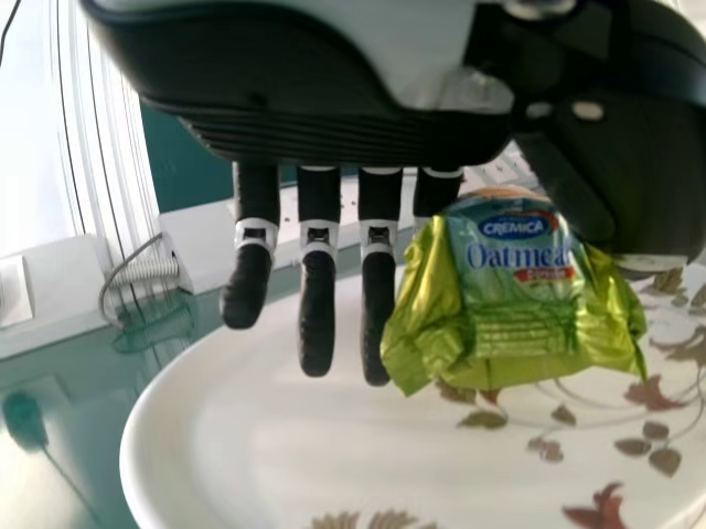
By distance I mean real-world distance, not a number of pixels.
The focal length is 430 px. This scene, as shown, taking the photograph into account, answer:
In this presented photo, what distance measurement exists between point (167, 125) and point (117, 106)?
0.192 ft

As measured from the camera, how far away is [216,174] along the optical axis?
0.45 m

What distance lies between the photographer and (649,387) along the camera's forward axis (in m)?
0.11

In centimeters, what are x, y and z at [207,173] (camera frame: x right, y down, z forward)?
(-16.7, -8.6, 44.8)

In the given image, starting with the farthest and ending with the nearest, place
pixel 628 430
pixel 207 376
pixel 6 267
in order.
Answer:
pixel 6 267 → pixel 207 376 → pixel 628 430

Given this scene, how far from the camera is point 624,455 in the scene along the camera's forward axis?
0.292 feet

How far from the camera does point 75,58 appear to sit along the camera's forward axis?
14.37 inches

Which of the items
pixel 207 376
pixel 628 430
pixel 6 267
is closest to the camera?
pixel 628 430

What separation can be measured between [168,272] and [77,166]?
14.5cm

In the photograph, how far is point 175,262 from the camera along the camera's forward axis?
0.39 m

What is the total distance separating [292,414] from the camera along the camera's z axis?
14.2cm

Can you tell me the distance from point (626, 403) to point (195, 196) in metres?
0.43

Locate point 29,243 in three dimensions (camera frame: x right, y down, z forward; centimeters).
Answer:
(-31.2, -0.8, 33.1)

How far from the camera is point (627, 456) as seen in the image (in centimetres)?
8.8

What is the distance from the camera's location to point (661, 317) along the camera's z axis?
0.14 meters

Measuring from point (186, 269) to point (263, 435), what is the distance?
27.3cm

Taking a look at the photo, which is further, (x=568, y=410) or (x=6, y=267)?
(x=6, y=267)

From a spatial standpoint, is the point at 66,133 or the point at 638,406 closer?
the point at 638,406

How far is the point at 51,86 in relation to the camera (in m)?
0.35

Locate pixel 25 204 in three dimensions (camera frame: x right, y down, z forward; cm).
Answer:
(-32.0, -4.6, 33.3)

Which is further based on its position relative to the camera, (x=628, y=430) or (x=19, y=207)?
(x=19, y=207)

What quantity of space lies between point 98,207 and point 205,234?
0.11m

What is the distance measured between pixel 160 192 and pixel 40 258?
0.466 feet
